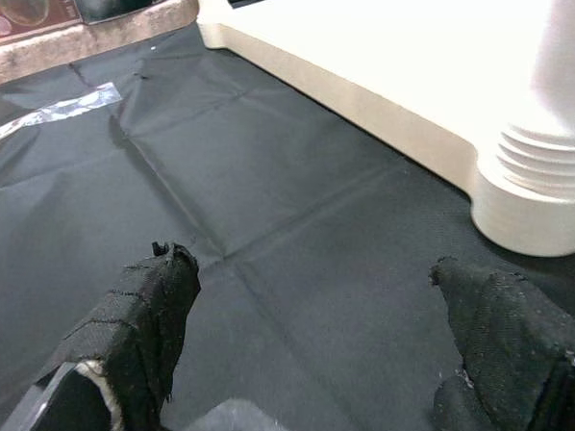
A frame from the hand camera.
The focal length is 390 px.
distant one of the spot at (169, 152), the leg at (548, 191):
the spot at (169, 152)
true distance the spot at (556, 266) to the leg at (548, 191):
0.04 meters
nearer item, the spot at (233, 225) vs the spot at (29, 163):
the spot at (233, 225)
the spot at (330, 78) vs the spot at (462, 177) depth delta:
0.09 meters
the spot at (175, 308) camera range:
0.09 meters
